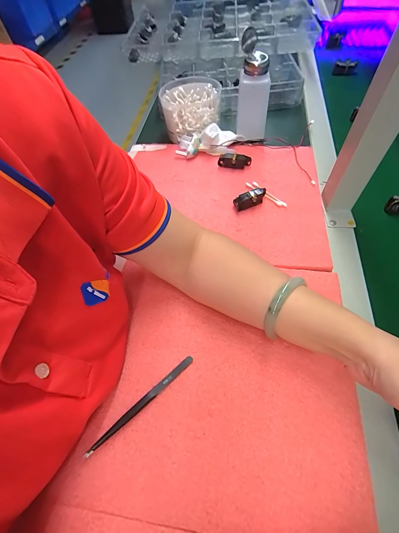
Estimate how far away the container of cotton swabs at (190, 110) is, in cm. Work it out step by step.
Opposite edges: (177, 78), (177, 143)
True size across the view ≈ 13.0 cm
Size in pixels = 143 - 78 = 65 px
Focal length ≈ 260 px
Depth = focal length · true size / size in pixels = 260 · 13.0 / 65 = 52.0 cm
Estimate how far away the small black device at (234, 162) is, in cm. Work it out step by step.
Opposite edges: (218, 159), (251, 163)
True size across the view ≈ 5.8 cm
Size in pixels = √((251 - 218)² + (163 - 159)²) = 33 px
Depth = focal length · true size / size in pixels = 260 · 5.8 / 33 = 45.7 cm
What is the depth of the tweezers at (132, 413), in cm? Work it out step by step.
Opposite edges: (84, 456), (192, 357)
True size across the view ≈ 15.2 cm
Size in pixels = √((192 - 84)² + (456 - 357)²) = 147 px
Depth = focal length · true size / size in pixels = 260 · 15.2 / 147 = 26.9 cm
